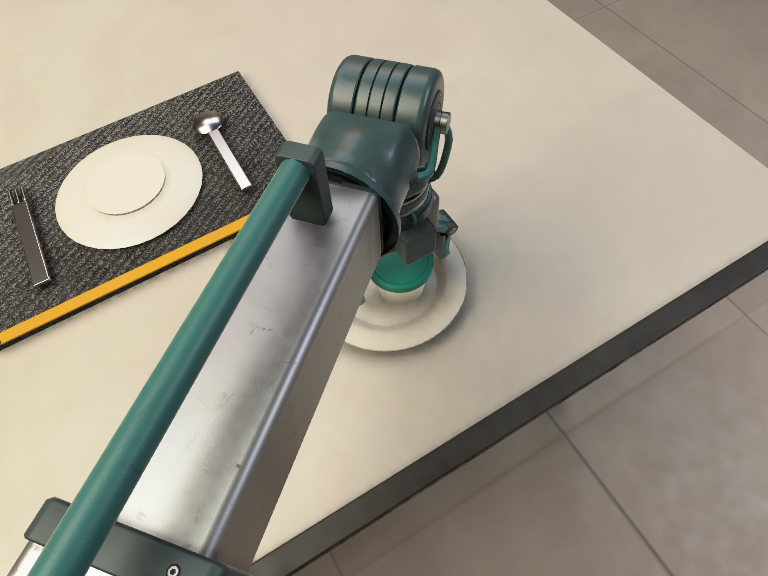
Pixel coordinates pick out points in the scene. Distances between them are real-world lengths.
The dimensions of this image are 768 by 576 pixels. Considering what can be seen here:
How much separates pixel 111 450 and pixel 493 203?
54.9cm

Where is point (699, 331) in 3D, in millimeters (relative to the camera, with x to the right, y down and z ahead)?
(816, 112, 1357)

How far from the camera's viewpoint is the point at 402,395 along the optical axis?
53.6 centimetres

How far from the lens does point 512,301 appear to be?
582 millimetres

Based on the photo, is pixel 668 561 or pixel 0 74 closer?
pixel 0 74

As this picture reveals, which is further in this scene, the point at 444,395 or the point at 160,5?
the point at 160,5

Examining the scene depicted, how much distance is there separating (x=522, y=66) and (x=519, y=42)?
0.180 ft

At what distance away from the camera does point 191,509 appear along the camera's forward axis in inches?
8.13

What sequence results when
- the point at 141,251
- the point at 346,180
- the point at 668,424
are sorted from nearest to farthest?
the point at 346,180
the point at 141,251
the point at 668,424

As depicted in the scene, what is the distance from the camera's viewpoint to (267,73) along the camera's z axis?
795 mm

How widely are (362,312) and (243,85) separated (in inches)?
16.53

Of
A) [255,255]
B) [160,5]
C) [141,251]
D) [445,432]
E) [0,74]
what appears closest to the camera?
[255,255]

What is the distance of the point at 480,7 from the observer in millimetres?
845

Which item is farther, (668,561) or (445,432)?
(668,561)

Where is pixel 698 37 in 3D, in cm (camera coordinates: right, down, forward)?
(114.9, -91.5, 191.7)

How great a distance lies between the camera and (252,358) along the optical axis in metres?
0.242

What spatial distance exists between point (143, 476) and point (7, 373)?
47.7cm

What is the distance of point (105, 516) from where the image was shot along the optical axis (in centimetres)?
16.7

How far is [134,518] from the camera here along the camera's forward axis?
0.205 meters

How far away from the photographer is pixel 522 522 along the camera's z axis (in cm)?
116.0

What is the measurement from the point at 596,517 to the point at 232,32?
120.4 centimetres

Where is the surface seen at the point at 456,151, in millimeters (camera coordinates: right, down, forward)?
(96, -181, 695)

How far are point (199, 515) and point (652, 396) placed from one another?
1.311m
